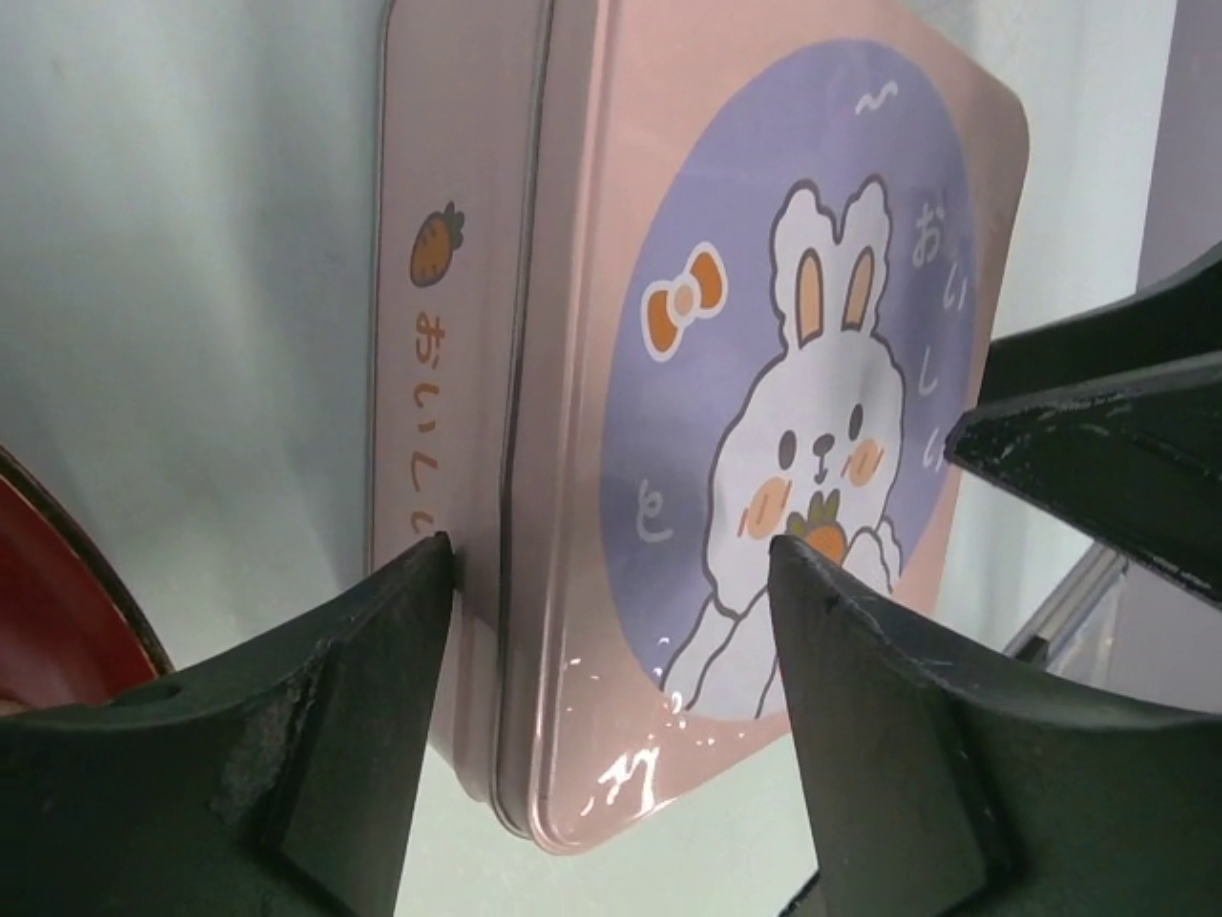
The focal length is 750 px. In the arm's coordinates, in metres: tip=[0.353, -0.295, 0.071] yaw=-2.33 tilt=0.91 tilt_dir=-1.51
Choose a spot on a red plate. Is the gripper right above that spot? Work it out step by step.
Red plate: at (79, 644)
Spot straight below the gripper: (608, 553)
Offset right in the picture ≈ -0.084 m
Offset up in the picture ≈ -0.011 m
Picture right, in the arm's axes = (cos(yaw), sin(yaw)) = (cos(-2.33), sin(-2.33)) = (-0.688, -0.725)
Picture up, in the arm's axes = (-sin(yaw), cos(yaw)) = (0.725, -0.688)
Move = offset right * picture right + offset up * picture up = -0.084 * (-0.688, -0.725) + (-0.011) * (0.725, -0.688) = (0.050, 0.068) m
Target = tip + move = (0.353, -0.295) + (0.050, 0.068) = (0.403, -0.227) m
Length of the move = sqrt(0.050^2 + 0.068^2) = 0.084 m
Lined up (within 0.02 m)? 0.084 >= 0.02, so no
